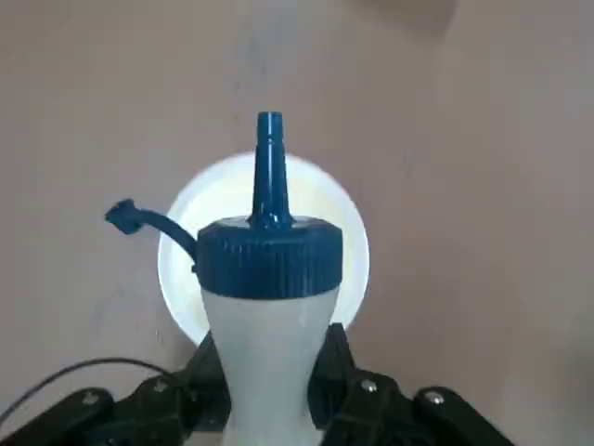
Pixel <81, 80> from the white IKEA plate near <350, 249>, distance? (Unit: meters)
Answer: It's about 0.279 meters.
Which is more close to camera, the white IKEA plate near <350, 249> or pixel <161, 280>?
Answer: Pixel <161, 280>, I think.
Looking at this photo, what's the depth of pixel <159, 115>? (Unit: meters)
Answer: That's 0.321 meters.
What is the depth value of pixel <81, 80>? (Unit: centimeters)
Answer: Roughly 30.8 centimeters.
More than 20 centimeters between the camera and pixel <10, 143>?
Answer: yep
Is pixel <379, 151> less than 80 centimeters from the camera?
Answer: yep
